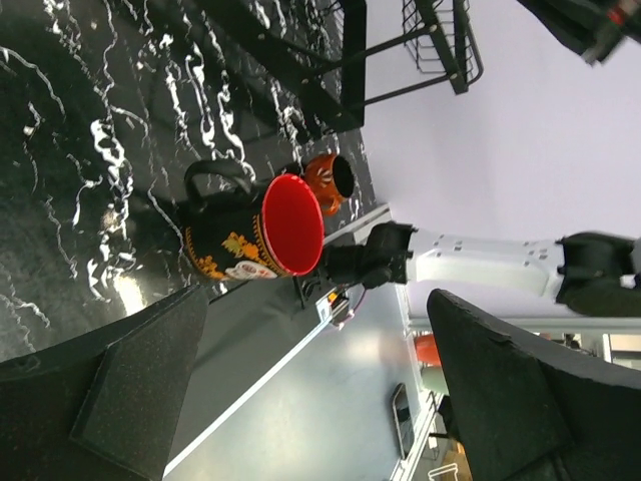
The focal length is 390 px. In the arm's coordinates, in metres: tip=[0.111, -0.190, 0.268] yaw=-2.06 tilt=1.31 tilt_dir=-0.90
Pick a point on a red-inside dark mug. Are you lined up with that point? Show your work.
Red-inside dark mug: at (263, 239)
Where the gripper would land if it went straight down: (24, 309)
Gap right in the image: about 0.142 m
Gap up in the image: about 0.069 m
Image right, in the arm's axes = (cos(yaw), sin(yaw)) = (cos(-2.06), sin(-2.06)) = (-0.470, -0.883)
Image up, in the arm's axes = (-sin(yaw), cos(yaw)) = (0.883, -0.470)
Move = gap right * image right + gap up * image up = 0.142 * (-0.470, -0.883) + 0.069 * (0.883, -0.470) = (-0.006, -0.158) m
New position = tip + move = (0.111, -0.190) + (-0.006, -0.158) = (0.105, -0.348) m
Distance to move = sqrt((-0.006)^2 + (-0.158)^2) = 0.158 m
Lined up (within 0.02 m)? 0.158 >= 0.02, so no
